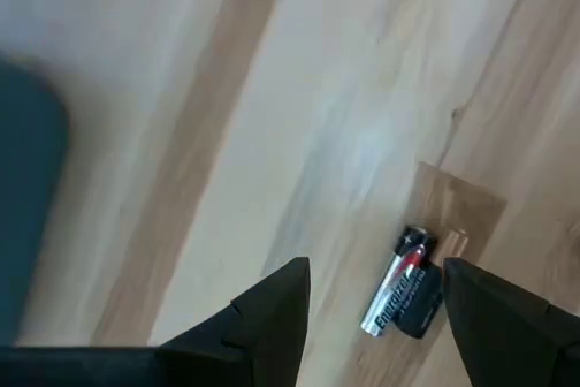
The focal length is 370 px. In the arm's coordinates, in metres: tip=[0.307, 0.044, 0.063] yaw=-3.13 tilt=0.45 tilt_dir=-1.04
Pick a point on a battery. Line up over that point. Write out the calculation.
Battery: pixel (416, 242)
Going straight down, the gripper lands at: (395, 261)
Offset right in the picture ≈ 0.009 m
Offset up in the picture ≈ 0.008 m
Picture right, in the arm's axes = (cos(yaw), sin(yaw)) = (cos(-3.13), sin(-3.13)) = (-1.000, -0.012)
Picture up, in the arm's axes = (-sin(yaw), cos(yaw)) = (0.012, -1.000)
Move = offset right × picture right + offset up × picture up = 0.009 × (-1.000, -0.012) + 0.008 × (0.012, -1.000) = (-0.009, -0.008) m
Goal = tip + move = (0.307, 0.044) + (-0.009, -0.008) = (0.298, 0.036) m
Length of the move = √((-0.009)² + (-0.008)²) = 0.012 m
Lined up to begin with (within 0.02 m)? 0.012 < 0.02, so yes
